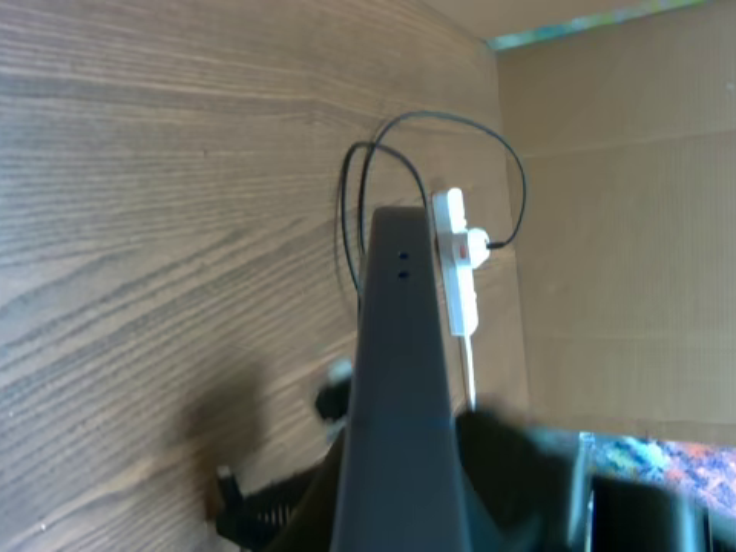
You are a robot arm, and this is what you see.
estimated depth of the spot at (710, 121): 32 inches
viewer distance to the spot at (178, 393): 13 inches
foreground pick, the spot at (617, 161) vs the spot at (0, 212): the spot at (0, 212)
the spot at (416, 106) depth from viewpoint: 25 inches
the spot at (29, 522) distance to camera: 10 inches
